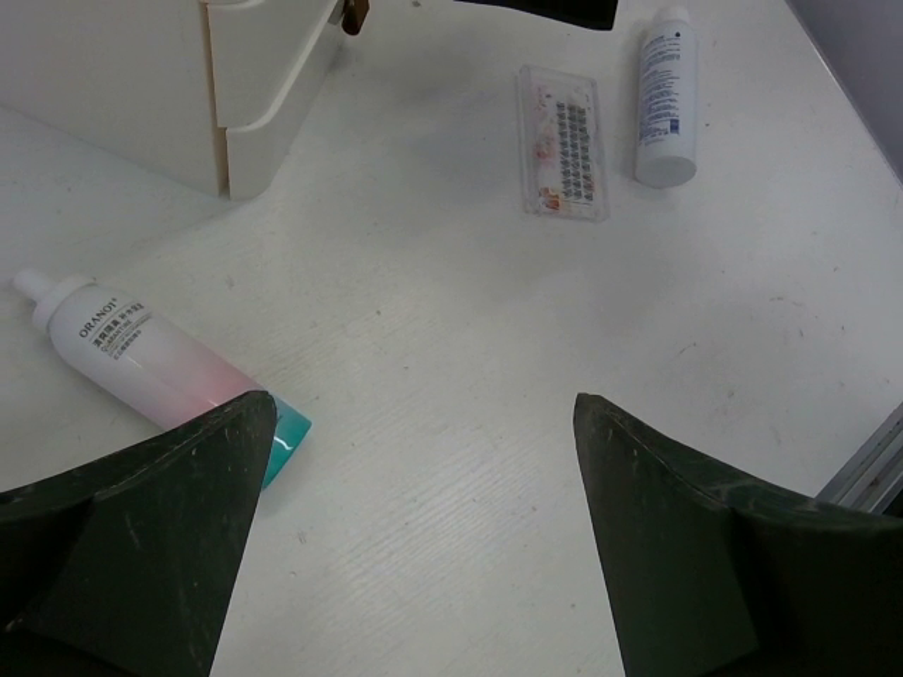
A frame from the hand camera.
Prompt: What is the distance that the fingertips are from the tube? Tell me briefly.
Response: 17.4 centimeters in a straight line.

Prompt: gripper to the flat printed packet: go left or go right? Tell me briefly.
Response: Right, as far as I can tell.

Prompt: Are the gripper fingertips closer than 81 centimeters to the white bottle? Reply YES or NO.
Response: YES

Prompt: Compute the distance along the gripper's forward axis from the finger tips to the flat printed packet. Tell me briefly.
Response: About 30.5 centimeters, forward only.

